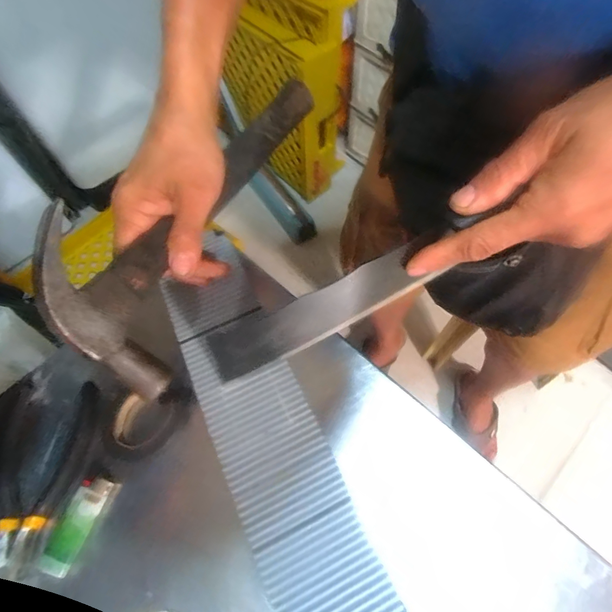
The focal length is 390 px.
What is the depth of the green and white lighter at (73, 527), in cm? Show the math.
Opposite edges: (105, 477), (46, 575)
True size across the line of sight ~ 7.7 cm
Apparent size = sqrt((105 - 46)**2 + (575 - 477)**2) = 114 px
Distance = focal length * true size / apparent size = 390 * 7.7 / 114 = 26.3 cm
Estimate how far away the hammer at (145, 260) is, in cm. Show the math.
Opposite edges: (297, 79), (134, 393)
True size across the line of sight ~ 27.6 cm
Apparent size = sqrt((297 - 134)**2 + (393 - 79)**2) = 354 px
Distance = focal length * true size / apparent size = 390 * 27.6 / 354 = 30.4 cm
